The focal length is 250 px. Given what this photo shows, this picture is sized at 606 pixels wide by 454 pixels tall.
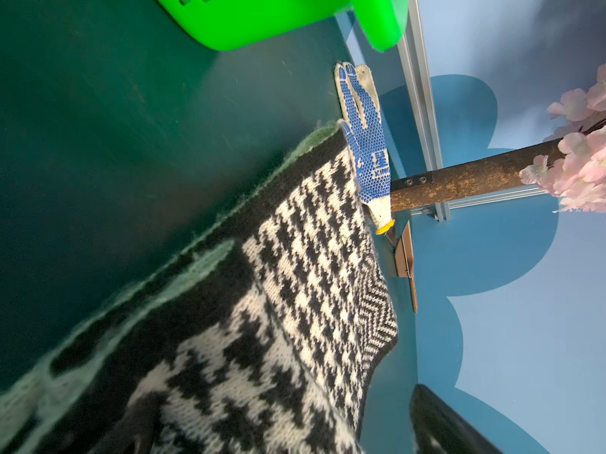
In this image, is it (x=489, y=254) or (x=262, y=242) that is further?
(x=489, y=254)

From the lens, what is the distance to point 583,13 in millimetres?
368

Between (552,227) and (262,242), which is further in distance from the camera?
(552,227)

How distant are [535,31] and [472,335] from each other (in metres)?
0.574

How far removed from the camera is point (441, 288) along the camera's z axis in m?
0.709

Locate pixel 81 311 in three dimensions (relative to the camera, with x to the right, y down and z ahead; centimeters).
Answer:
(-7.5, 2.7, 7.8)

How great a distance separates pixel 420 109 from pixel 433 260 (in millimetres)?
437

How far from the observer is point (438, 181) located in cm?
42.3

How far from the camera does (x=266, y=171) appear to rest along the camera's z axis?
6.96 inches

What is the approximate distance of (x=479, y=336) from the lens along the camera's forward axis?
64.3 cm

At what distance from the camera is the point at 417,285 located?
2.410ft

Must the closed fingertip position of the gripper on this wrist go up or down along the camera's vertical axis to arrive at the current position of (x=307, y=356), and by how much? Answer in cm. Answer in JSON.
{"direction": "down", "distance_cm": 2.0}

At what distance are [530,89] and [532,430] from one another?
24.86 inches

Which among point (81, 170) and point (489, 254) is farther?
point (489, 254)

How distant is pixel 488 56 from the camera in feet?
1.374

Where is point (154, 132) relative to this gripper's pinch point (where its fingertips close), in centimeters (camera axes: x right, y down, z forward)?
(-5.8, -9.4, 1.7)

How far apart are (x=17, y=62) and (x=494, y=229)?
0.860 metres

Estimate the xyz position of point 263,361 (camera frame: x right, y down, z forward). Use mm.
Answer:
(-15, 48, 93)

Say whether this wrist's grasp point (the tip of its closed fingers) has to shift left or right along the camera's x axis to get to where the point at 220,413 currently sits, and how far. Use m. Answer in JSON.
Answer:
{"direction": "left", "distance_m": 0.022}

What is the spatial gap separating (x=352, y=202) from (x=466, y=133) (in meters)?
0.485

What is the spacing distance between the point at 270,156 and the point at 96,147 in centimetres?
10.9

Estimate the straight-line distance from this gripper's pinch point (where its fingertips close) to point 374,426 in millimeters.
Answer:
307

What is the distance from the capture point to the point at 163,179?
10.9 cm

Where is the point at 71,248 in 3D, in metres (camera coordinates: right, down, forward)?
(-0.077, 0.007, 0.078)

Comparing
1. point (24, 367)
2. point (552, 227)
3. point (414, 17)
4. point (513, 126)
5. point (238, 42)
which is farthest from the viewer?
point (552, 227)

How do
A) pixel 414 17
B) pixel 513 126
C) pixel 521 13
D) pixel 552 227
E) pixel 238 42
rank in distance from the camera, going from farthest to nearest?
pixel 552 227, pixel 513 126, pixel 521 13, pixel 414 17, pixel 238 42

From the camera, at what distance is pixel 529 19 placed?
0.374 m
